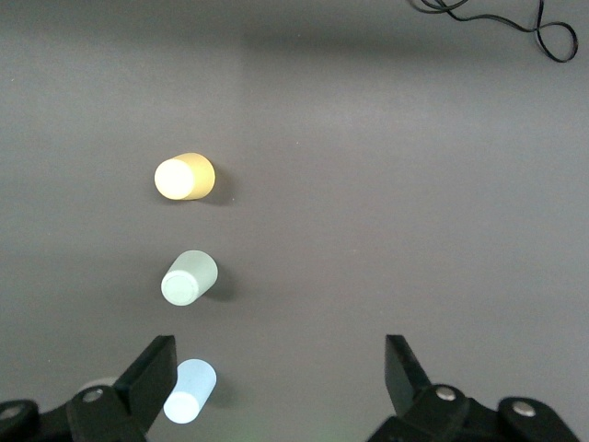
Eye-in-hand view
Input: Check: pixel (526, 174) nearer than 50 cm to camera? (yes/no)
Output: no
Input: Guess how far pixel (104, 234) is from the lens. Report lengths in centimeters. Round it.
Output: 60 cm
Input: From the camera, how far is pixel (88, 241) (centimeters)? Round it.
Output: 60 cm
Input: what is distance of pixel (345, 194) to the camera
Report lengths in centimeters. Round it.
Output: 59 cm
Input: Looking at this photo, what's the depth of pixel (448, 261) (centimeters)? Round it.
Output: 61 cm
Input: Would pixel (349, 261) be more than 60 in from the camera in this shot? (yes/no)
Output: no
